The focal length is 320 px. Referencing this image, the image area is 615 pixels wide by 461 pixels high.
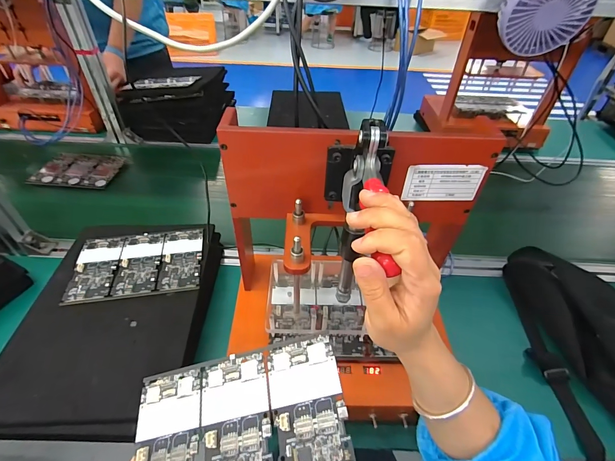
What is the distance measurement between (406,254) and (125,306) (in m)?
0.46

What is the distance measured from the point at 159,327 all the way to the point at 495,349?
0.55m

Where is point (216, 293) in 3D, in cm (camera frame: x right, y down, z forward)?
(-17.3, 11.8, 60.9)

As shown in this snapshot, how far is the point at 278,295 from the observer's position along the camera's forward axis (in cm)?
49.9

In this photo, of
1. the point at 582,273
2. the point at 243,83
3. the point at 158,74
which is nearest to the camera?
the point at 582,273

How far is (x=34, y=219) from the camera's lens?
2.761 ft

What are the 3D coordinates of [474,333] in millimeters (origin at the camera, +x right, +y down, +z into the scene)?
(303, 186, 582)

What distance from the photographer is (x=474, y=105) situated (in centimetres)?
99.3

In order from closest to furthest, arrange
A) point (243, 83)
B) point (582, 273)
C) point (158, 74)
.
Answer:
1. point (582, 273)
2. point (158, 74)
3. point (243, 83)

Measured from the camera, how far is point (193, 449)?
11.62 inches

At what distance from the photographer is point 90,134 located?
3.372 feet

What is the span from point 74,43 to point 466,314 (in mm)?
1085

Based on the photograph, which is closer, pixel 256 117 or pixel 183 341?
pixel 183 341

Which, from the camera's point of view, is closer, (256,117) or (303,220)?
(303,220)

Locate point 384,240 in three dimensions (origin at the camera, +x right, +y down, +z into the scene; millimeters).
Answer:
(51, 7, 211)

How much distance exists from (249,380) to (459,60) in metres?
0.95

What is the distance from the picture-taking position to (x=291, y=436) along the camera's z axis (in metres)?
0.28

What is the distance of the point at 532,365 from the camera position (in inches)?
20.19

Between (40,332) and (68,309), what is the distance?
0.143ft

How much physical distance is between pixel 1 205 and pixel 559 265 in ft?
3.40

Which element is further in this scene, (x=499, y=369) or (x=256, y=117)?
(x=256, y=117)

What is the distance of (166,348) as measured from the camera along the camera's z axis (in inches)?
18.27

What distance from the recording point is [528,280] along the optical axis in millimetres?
588
